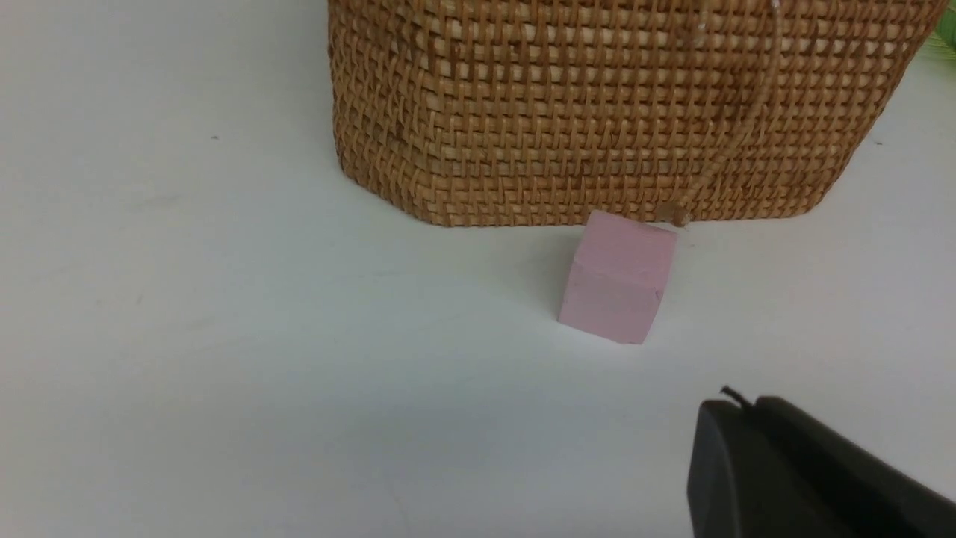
Question: What depth does the camera see the pink cube seen at 625,249 at? I need it in meters.
Answer: The pink cube seen at 625,249 has a depth from the camera of 0.253 meters.

Question: Teleop here, how wide is the pink cube seen at 625,249 so I can set the jaws? I need it in meters.
Answer: To fit around the pink cube seen at 625,249, the fingers should spread 0.034 meters.

